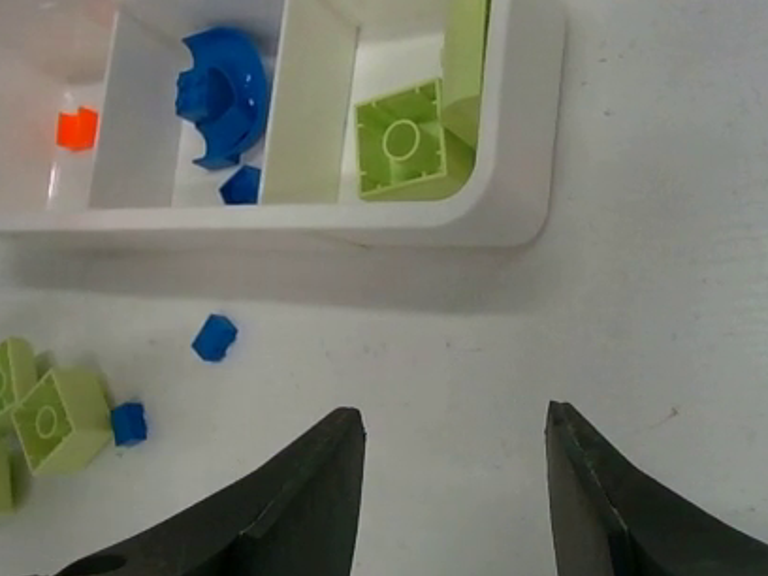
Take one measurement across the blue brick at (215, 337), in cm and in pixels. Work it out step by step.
Real size ≈ 1.8 cm
Endpoints: (202, 359), (227, 319)
Size in the image = √((227 - 202)² + (359 - 319)²) = 47 px
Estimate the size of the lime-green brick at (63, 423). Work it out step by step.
Real size ≈ 4.1 cm
Endpoints: (47, 373), (78, 468)
Size in the image = √((78 - 47)² + (468 - 373)²) = 100 px
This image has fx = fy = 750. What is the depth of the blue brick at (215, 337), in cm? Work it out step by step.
Distance from the camera = focal length · real size / size in the image = 750 · 1.8 / 47 = 28.7 cm
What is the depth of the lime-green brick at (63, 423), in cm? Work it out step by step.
Distance from the camera = focal length · real size / size in the image = 750 · 4.1 / 100 = 30.7 cm
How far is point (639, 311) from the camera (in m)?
0.216
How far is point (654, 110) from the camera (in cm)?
22.1
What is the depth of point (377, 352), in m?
0.256
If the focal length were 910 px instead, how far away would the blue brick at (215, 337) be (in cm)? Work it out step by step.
Distance from the camera = focal length · real size / size in the image = 910 · 1.8 / 47 = 34.9 cm
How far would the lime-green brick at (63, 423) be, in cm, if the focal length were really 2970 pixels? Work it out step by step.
Distance from the camera = focal length · real size / size in the image = 2970 · 4.1 / 100 = 121.8 cm
